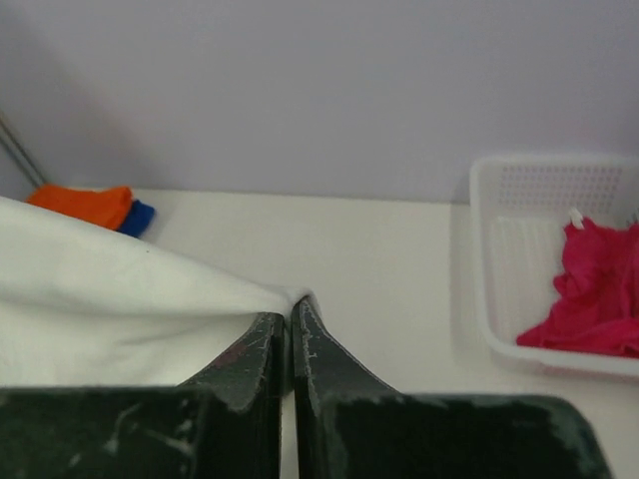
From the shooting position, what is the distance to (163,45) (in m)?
0.678

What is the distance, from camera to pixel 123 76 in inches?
29.01

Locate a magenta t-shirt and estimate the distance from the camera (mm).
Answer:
(631,289), 508 mm

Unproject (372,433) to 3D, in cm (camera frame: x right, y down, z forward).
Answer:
(0.4, 1.4, 3.2)

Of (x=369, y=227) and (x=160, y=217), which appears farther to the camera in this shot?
(x=160, y=217)

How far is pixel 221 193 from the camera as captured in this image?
873 millimetres

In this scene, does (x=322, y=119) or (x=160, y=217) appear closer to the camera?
(x=322, y=119)

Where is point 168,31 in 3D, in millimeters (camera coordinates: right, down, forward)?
(-235, -323, 659)

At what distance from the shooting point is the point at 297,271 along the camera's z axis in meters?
0.700

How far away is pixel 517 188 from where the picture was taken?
27.94 inches

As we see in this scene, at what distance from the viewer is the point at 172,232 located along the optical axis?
80.4 centimetres

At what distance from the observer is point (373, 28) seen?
0.596m

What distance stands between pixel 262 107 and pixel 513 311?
50.2 centimetres

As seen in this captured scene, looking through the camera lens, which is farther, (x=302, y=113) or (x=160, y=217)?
(x=160, y=217)

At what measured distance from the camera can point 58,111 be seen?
0.830m

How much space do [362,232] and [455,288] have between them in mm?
183

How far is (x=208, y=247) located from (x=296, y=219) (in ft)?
0.544

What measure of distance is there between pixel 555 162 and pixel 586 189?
0.235 ft
